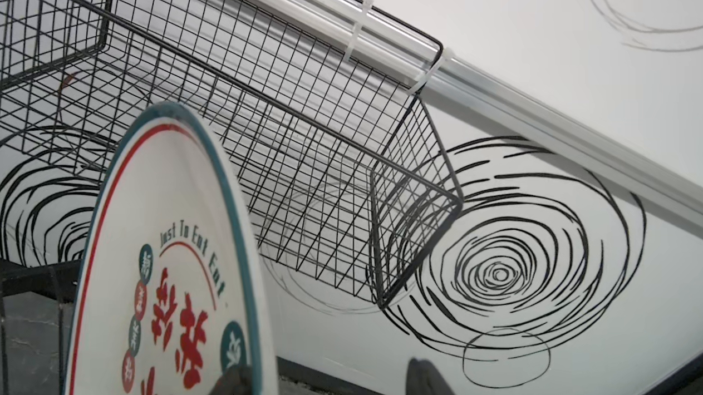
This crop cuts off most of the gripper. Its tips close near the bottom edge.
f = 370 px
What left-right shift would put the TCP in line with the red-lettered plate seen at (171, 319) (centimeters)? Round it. From here, 6 centimeters left.
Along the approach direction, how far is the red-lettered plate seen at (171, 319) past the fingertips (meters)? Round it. About 0.04 meters.
